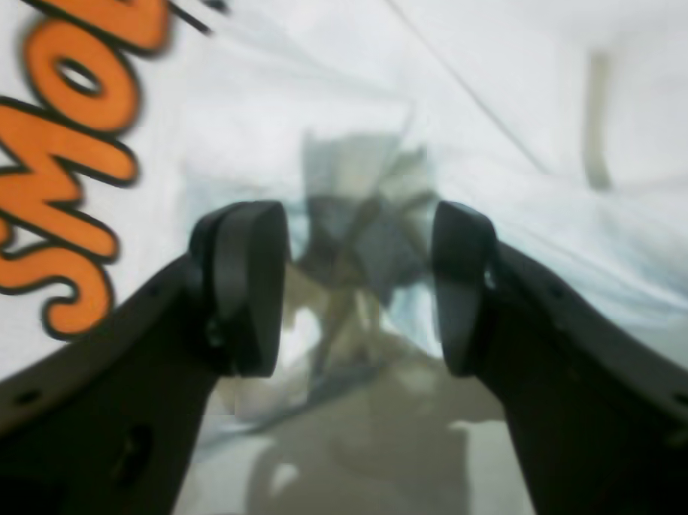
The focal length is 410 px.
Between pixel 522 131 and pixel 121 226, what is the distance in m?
0.150

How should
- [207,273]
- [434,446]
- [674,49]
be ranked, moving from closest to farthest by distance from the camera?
1. [207,273]
2. [674,49]
3. [434,446]

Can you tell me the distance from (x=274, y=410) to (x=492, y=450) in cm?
9.2

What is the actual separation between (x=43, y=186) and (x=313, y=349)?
0.390 feet

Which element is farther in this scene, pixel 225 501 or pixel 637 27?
pixel 225 501

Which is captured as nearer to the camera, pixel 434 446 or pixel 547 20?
pixel 547 20

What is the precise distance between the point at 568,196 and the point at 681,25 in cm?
6.1

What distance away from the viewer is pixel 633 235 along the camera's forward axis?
0.135 meters

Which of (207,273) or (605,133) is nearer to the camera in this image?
(207,273)

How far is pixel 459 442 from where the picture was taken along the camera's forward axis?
0.551 feet

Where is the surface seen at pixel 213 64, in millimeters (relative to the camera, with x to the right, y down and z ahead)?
(-43, -65, 142)

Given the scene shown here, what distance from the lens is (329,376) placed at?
16.9 centimetres

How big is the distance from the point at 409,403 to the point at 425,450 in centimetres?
2.3

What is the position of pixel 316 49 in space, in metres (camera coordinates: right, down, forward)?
(-0.009, -0.068, 0.136)

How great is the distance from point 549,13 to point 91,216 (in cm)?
17.5

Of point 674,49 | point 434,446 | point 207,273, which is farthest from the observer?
point 434,446

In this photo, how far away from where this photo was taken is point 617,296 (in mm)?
142

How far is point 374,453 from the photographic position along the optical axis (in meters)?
0.175

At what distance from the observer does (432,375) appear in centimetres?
16.2

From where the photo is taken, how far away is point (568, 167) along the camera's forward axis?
0.437ft

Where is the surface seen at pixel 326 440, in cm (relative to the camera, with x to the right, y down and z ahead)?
(-0.7, 7.8, 17.7)

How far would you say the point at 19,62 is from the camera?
0.153 m

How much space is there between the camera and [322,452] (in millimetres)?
179
